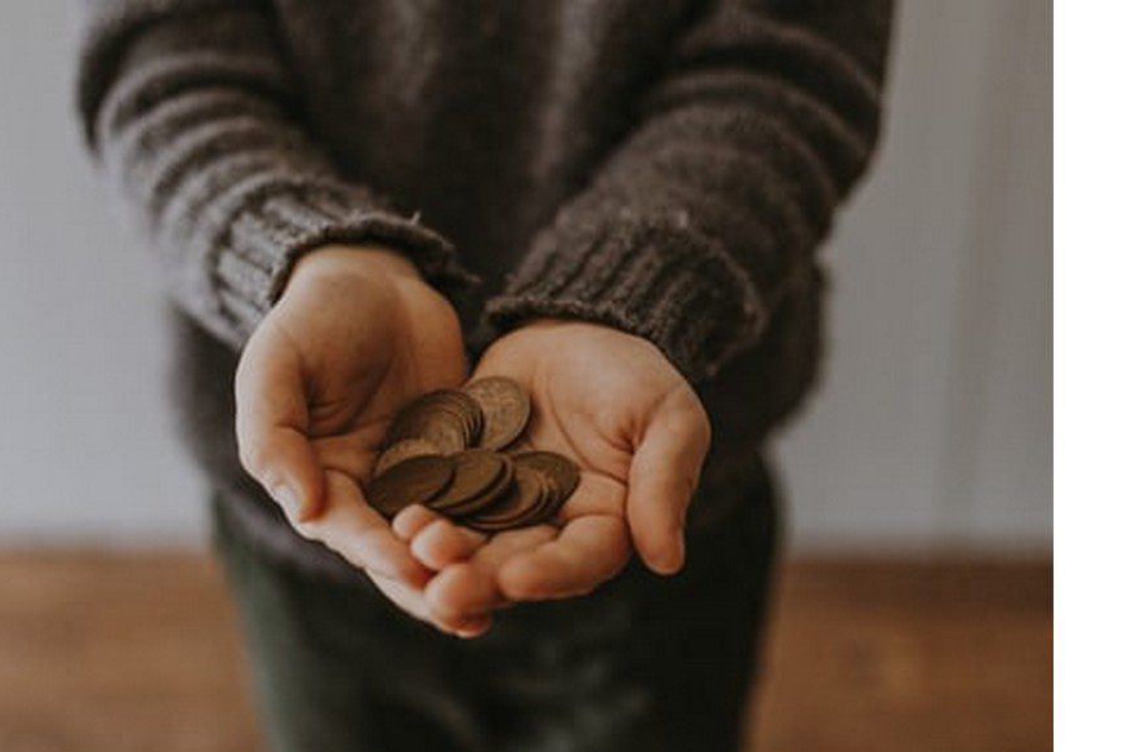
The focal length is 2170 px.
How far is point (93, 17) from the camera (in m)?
0.909
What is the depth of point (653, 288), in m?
0.821
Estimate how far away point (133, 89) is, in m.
0.902
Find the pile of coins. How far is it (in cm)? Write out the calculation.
Location: (471, 461)
Opposite edges: (381, 448), (579, 475)
Size in the image = sqrt((579 - 381)^2 + (475 - 448)^2) = 200 px
True size ≈ 7.2 cm
Depth = focal length * true size / size in the image = 2170 * 7.2 / 200 = 78.1 cm
